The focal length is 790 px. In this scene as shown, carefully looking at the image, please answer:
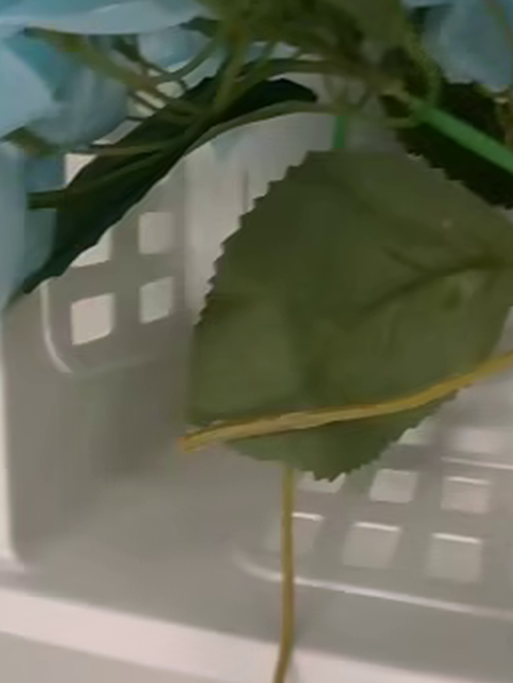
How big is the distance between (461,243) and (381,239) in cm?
2.4

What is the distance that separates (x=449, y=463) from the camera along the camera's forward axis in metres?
0.291

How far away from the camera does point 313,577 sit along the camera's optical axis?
252 mm

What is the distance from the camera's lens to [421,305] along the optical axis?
0.213 m

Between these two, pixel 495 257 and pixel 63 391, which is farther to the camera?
pixel 63 391

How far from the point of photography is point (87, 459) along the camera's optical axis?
10.35 inches

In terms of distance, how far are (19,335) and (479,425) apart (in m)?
0.163

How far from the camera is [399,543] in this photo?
266mm

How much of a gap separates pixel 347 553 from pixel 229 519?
41 millimetres

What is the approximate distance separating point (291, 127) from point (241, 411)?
0.123m

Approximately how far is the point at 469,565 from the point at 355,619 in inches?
1.68

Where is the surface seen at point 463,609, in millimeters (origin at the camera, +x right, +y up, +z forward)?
(60, -77, 228)

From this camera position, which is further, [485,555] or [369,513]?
[369,513]

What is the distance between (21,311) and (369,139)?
0.411 feet

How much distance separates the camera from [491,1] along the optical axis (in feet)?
0.621

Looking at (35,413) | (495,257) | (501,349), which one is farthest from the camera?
(501,349)

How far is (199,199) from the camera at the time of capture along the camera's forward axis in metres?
0.302

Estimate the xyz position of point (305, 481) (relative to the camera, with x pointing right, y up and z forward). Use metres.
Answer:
(0.019, -0.053, 0.305)

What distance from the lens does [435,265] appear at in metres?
0.212

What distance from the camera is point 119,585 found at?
9.25 inches

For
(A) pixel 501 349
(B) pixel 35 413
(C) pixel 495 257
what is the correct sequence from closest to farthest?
(C) pixel 495 257
(B) pixel 35 413
(A) pixel 501 349

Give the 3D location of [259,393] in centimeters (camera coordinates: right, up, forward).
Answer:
(0.1, -1.3, 21.1)
